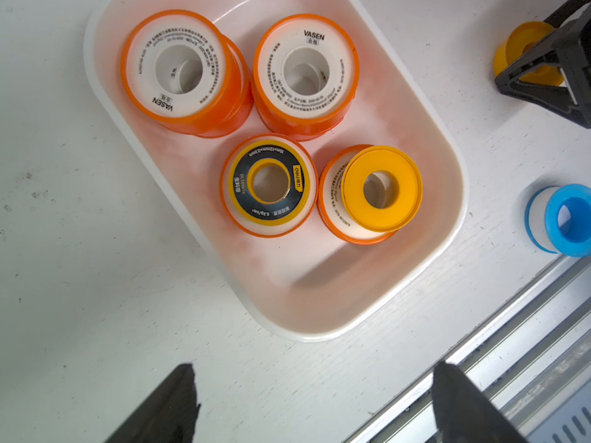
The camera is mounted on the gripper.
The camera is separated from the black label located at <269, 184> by 22.9 cm.
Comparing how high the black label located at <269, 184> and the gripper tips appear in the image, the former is higher.
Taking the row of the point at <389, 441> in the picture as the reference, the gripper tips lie above it.
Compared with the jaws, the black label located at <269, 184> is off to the left.
